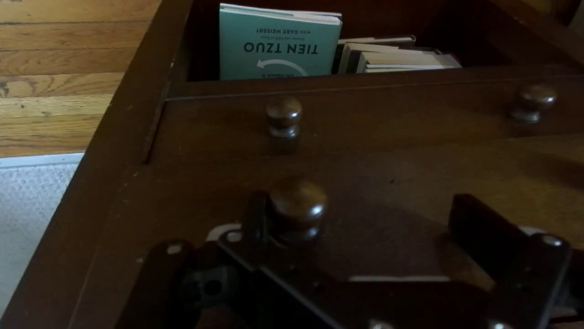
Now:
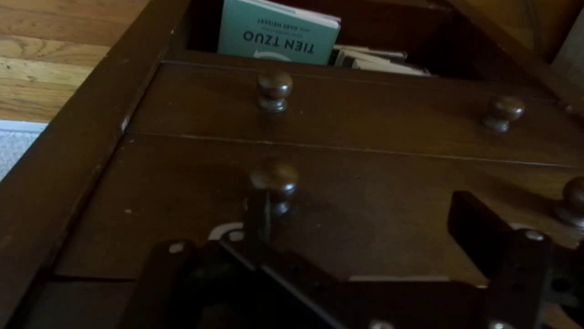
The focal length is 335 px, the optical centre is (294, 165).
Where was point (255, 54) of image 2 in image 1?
[259, 64]
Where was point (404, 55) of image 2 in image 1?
[413, 39]
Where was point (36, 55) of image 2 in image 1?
[47, 91]
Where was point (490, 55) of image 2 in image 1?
[506, 30]
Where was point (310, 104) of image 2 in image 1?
[322, 125]
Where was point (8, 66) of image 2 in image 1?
[22, 106]
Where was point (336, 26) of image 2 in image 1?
[337, 22]
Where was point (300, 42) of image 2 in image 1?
[303, 44]
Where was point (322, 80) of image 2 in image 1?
[331, 94]
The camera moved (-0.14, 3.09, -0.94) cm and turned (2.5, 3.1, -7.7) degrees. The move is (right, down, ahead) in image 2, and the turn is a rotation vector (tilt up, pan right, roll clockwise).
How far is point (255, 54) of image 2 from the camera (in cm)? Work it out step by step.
Same point in image 1: (259, 64)
Lens distortion: small
Without the rotation = (259, 64) rotated by (-2.5, -3.1, 7.7) degrees = (254, 74)
Shift in y = 74 - 54 = 20 px
Pixels from centre = 74 - 165 = -91 px
Depth = (focal length * move down - pixels from centre * move ahead) / shift = (335 * 3.09 - (-91) * (-0.94)) / 20 = (1035.15 - 85.54) / 20 = 949.61 / 20 = 47.5 cm
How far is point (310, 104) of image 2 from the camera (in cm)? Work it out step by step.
Same point in image 1: (322, 125)
Lens distortion: small
Without the rotation = (322, 125) rotated by (-2.5, -3.1, 7.7) degrees = (308, 143)
Shift in y = 143 - 104 = 39 px
Pixels from centre = 143 - 165 = -22 px
Depth = (focal length * move down - pixels from centre * move ahead) / shift = (335 * 3.09 - (-22) * (-0.94)) / 39 = (1035.15 - 20.68) / 39 = 1014.47 / 39 = 26.0 cm
